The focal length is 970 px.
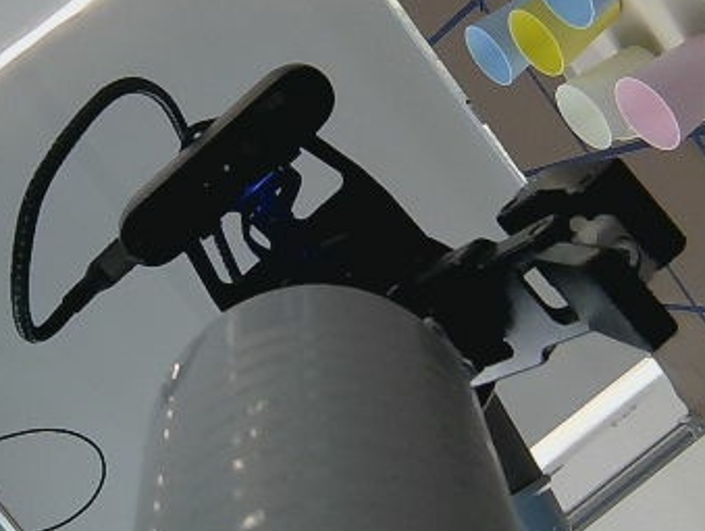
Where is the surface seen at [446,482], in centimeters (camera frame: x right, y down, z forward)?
(1.4, 3.3, 14.8)

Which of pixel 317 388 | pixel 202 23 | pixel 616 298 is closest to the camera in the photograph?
pixel 317 388

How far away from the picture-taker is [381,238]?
354 millimetres

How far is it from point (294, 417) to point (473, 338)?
165 mm

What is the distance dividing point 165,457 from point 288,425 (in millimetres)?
27

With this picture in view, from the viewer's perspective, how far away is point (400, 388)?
168 millimetres

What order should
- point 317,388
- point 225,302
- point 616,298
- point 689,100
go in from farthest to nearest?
point 689,100, point 225,302, point 616,298, point 317,388

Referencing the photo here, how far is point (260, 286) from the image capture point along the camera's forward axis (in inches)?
13.67

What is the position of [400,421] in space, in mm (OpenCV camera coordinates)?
(8, 26, 159)

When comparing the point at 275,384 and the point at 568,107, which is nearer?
the point at 275,384

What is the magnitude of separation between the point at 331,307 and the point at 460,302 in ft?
0.42

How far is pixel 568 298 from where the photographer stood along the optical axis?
270mm

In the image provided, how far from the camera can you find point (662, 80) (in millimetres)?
848

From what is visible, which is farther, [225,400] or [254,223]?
[254,223]

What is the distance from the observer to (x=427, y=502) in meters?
0.14

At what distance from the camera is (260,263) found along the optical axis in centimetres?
35.2

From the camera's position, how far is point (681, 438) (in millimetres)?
1660

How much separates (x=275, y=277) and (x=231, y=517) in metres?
0.21

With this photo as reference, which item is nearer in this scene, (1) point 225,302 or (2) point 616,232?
(2) point 616,232

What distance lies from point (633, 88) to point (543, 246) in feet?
2.06

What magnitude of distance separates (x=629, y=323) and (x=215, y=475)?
0.14 metres

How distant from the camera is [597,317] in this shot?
10.29 inches

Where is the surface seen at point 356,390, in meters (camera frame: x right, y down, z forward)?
(0.001, 0.021, 0.164)
